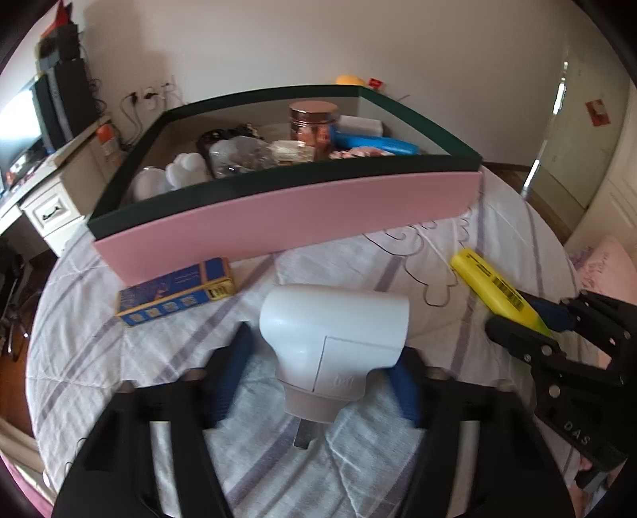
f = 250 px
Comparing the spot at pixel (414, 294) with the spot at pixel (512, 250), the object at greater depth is the spot at pixel (512, 250).
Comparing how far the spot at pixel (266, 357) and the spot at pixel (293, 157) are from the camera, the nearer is the spot at pixel (266, 357).
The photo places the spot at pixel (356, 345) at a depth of 8.1 cm.
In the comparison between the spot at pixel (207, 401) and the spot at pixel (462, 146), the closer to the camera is the spot at pixel (207, 401).
